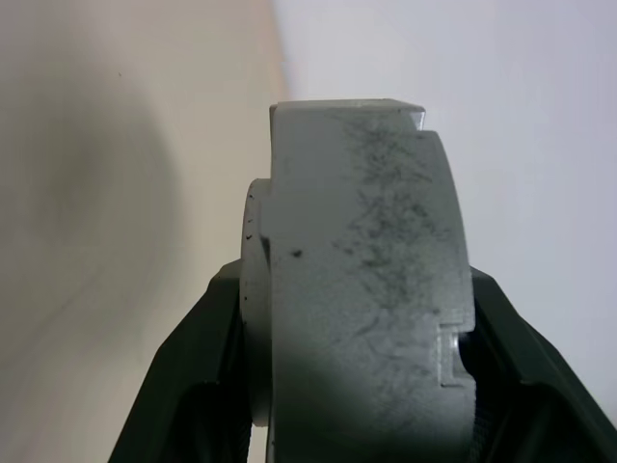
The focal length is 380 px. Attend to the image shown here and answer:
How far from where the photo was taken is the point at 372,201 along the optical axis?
0.207 feet

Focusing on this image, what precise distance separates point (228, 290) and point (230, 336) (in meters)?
0.01

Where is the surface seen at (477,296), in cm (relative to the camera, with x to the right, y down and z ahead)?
(3.2, 1.2, 7.3)

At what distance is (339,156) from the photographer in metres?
0.07

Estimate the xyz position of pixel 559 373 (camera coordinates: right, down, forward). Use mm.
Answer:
(41, 23, 61)

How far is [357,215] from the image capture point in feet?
0.20

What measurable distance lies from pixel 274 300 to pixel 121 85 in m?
0.14

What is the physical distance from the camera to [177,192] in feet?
0.62

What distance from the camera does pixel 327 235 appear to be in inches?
2.37

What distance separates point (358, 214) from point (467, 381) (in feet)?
0.10

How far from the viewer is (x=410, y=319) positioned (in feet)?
0.19

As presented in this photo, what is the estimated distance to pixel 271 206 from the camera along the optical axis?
64 millimetres

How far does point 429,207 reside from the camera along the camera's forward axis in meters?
0.06

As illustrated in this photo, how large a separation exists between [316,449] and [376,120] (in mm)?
57

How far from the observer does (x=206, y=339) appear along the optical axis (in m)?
0.06

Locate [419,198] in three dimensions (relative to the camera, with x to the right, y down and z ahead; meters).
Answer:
(0.019, -0.006, 0.064)

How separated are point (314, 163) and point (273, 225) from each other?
14mm

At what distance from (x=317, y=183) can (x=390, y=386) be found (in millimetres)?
34
